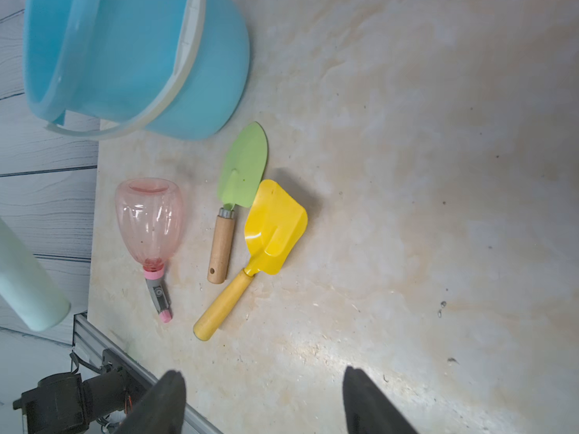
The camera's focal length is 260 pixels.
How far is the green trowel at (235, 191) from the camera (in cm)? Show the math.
Actual size ≈ 18.3 cm
Edges: (208, 279), (257, 123)
Apparent size = √((257 − 208)² + (279 − 123)²) = 164 px
Distance from the camera = focal length × actual size / apparent size = 260 × 18.3 / 164 = 29.0 cm
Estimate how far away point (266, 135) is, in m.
0.295
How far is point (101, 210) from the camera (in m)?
0.579
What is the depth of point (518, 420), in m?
0.162
